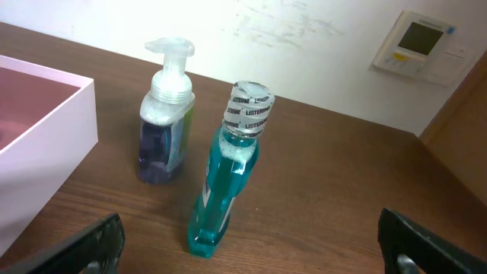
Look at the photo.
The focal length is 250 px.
- Looking at the picture, what's the actual width of the mouthwash bottle at column 233, row 151? Give it in m. Tell me briefly.
- Somewhere near 0.033 metres.
- distance from camera to the mouthwash bottle at column 233, row 151? Give it in m. Tell me briefly.
- Looks like 0.178 metres.
